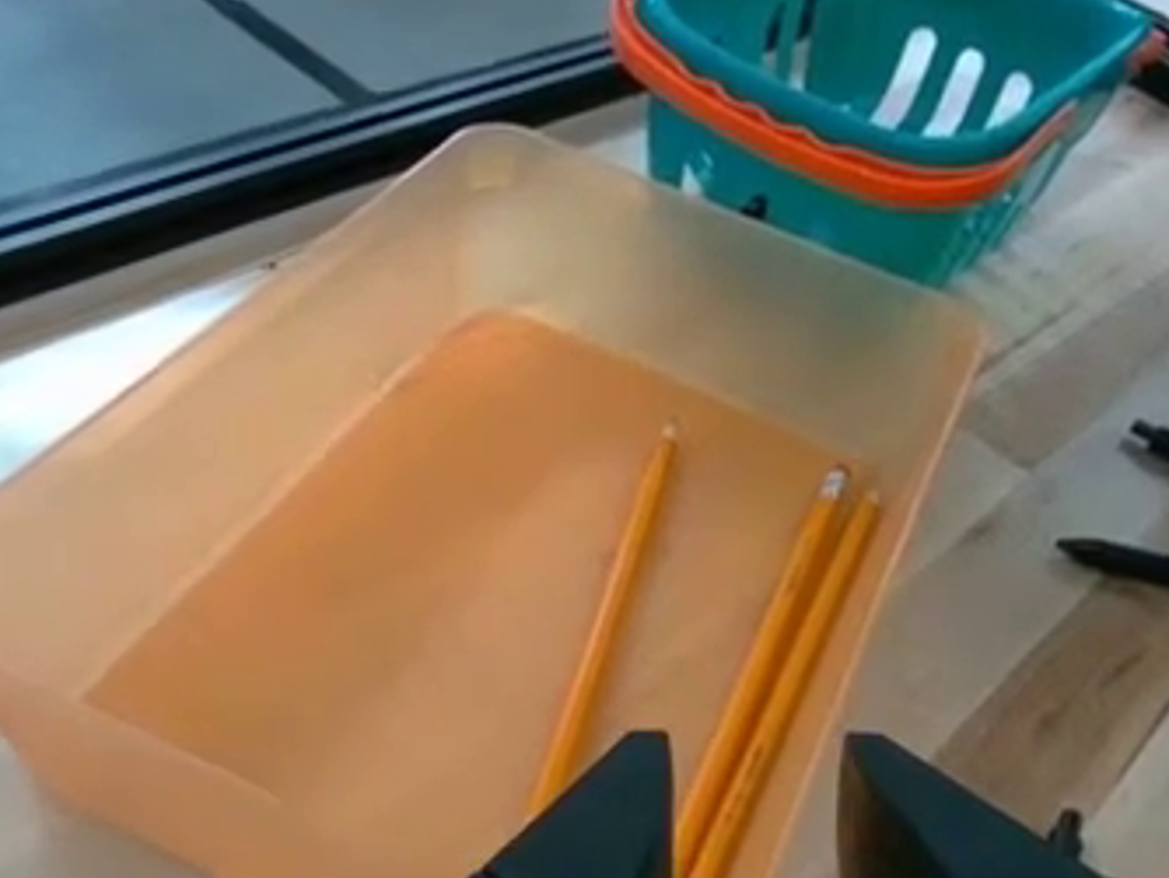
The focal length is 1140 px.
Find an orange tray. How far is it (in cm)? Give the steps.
Position in the image: (173, 411)
Edge pixels: (109, 408), (845, 699)
Size in the image = √((845 - 109)² + (699 - 408)²) = 791 px
Actual size ≈ 20.6 cm
Depth = focal length × actual size / size in the image = 1140 × 20.6 / 791 = 29.7 cm
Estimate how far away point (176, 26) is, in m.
2.265
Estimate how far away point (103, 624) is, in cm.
29.0
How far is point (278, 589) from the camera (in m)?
0.323
